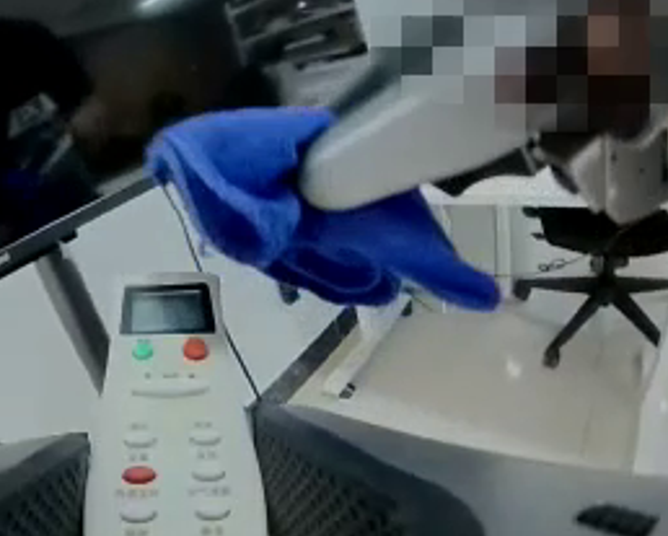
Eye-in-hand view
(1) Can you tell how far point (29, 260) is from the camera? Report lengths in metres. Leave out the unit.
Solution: 0.231
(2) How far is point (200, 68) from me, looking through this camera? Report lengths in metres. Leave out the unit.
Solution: 0.342
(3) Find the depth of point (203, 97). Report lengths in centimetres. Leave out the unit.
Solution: 34.8
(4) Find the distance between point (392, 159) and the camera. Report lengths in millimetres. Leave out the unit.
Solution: 118
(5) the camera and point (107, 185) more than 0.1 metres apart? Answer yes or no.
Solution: yes
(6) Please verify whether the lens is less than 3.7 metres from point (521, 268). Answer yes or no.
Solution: yes
